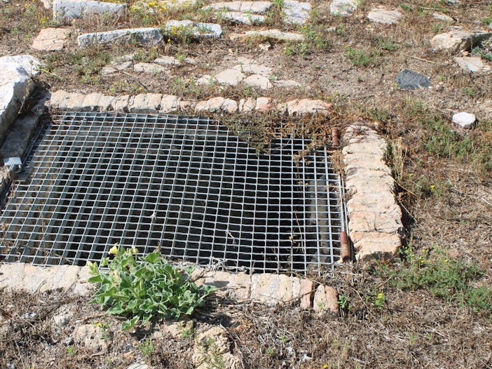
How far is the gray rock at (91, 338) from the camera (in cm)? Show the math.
Edges: (74, 329), (108, 347)
Real size ≈ 19.8 cm
Size in pixels = √((108 - 74)² + (347 - 329)²) = 38 px
Focal length ≈ 600 px
Distance from the camera = focal length · real size / size in pixels = 600 · 19.8 / 38 = 312.6 cm
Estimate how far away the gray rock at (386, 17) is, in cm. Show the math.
Edges: (367, 14), (401, 18)
Real size ≈ 34.0 cm
Size in pixels = √((401 - 367)² + (18 - 14)²) = 34 px
Distance from the camera = focal length · real size / size in pixels = 600 · 34.0 / 34 = 600.0 cm
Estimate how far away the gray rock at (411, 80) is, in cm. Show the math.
Edges: (395, 81), (430, 81)
Real size ≈ 29.1 cm
Size in pixels = 430 - 395 = 35 px
Distance from the camera = focal length · real size / size in pixels = 600 · 29.1 / 35 = 498.9 cm
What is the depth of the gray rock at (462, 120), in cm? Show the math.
Edges: (451, 118), (476, 121)
Real size ≈ 18.2 cm
Size in pixels = √((476 - 451)² + (121 - 118)²) = 25 px
Distance from the camera = focal length · real size / size in pixels = 600 · 18.2 / 25 = 436.8 cm
